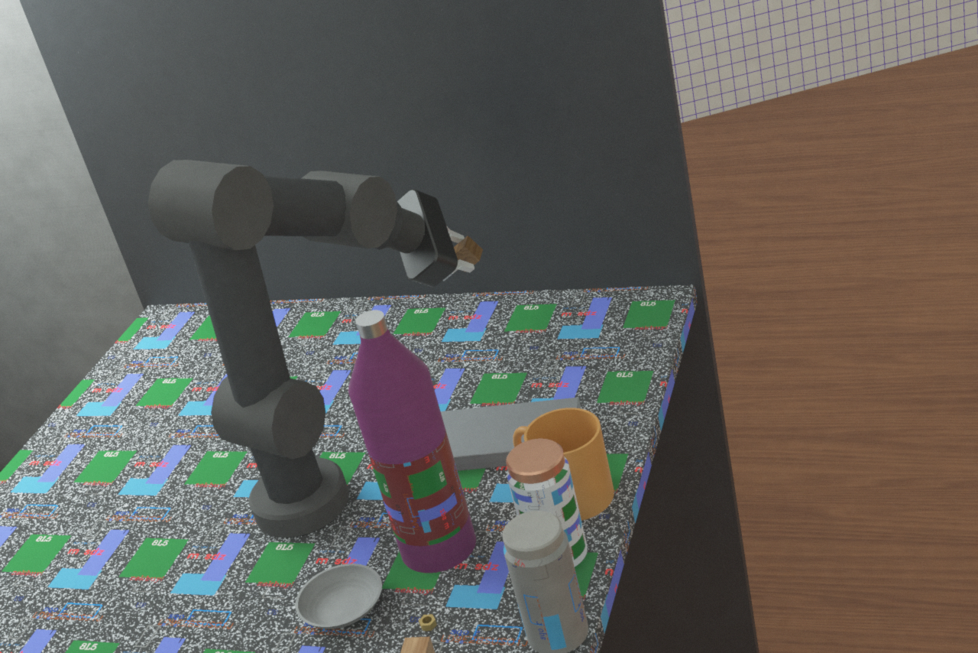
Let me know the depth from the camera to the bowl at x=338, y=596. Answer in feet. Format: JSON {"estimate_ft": 4.9}
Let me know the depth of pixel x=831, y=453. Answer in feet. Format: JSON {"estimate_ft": 9.4}
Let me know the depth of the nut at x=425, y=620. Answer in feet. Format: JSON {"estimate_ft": 4.7}
